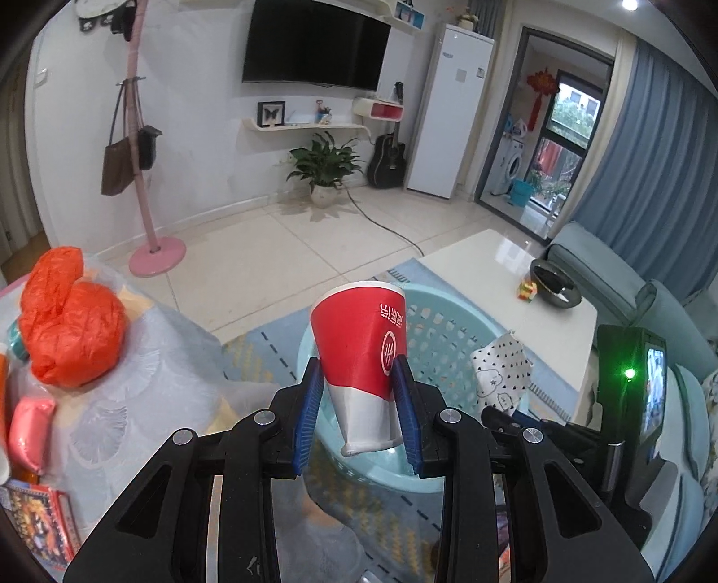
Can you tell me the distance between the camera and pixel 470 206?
99.09 inches

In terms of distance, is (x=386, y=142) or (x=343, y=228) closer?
(x=343, y=228)

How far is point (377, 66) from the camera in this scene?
1508mm

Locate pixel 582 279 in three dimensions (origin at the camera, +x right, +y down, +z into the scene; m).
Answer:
(1.252, -0.102, 1.175)

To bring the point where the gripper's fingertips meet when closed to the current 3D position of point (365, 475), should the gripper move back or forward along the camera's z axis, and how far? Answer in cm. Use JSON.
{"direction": "forward", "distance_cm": 4.9}

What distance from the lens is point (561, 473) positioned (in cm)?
4.5

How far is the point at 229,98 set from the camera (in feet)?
3.692

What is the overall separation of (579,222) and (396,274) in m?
2.140

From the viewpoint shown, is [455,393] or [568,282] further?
[568,282]

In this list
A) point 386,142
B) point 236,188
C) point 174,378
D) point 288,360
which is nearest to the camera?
point 174,378

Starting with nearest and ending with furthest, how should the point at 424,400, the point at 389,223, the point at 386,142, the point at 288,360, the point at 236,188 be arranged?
the point at 424,400 < the point at 288,360 < the point at 236,188 < the point at 389,223 < the point at 386,142

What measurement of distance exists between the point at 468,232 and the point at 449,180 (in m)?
0.611

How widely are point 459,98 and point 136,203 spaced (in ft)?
8.063

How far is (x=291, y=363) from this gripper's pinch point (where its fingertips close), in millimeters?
423

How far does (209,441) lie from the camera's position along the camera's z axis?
0.067 meters

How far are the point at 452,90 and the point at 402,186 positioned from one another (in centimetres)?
104.6

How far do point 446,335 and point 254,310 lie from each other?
926 millimetres

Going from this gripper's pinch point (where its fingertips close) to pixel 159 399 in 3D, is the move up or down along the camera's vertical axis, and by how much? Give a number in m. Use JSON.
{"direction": "down", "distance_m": 0.022}

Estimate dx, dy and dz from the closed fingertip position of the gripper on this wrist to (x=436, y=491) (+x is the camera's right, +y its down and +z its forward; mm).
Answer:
(62, 119, 43)

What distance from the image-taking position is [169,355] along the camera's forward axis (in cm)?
13.6

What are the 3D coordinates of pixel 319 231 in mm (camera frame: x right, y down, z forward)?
(-240, -401, 1634)

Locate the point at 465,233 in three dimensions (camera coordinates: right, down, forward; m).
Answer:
(0.827, -0.494, 2.001)

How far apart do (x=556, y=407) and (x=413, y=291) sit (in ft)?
1.747

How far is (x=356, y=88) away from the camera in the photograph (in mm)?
1557

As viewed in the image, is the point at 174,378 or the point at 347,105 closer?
the point at 174,378

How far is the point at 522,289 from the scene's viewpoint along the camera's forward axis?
83.6 cm

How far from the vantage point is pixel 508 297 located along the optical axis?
0.812 metres
